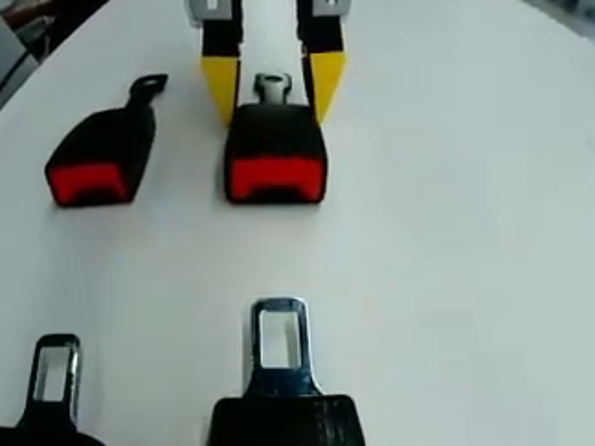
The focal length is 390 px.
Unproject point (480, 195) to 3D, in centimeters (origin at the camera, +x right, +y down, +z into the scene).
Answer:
(11.8, -2.1, 23.4)

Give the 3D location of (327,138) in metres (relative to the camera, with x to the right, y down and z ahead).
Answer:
(0.020, -0.057, 0.258)

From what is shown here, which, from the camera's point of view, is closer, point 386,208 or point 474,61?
point 386,208

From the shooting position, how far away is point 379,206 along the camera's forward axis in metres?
0.215

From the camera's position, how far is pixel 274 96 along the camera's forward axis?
0.280 m

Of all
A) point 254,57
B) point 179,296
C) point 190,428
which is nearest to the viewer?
point 190,428

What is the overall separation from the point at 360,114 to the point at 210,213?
0.147 metres

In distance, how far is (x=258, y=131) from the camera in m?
0.203

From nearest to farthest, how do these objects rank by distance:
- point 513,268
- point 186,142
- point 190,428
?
point 190,428 → point 513,268 → point 186,142

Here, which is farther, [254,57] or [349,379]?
[254,57]

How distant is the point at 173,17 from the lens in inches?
18.08

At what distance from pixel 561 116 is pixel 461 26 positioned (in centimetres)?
25.6

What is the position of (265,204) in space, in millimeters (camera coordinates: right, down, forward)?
(-17, -10, 209)

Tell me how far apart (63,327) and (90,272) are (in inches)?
1.25

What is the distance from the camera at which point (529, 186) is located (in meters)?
0.250

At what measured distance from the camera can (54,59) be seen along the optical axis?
1.230 ft

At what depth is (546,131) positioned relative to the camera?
0.320 m

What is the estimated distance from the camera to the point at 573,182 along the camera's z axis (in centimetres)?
26.6

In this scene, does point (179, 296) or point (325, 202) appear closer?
point (179, 296)

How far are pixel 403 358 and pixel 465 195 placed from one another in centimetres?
12.5

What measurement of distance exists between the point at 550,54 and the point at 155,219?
0.702 meters

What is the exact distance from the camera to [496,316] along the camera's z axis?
0.171 meters
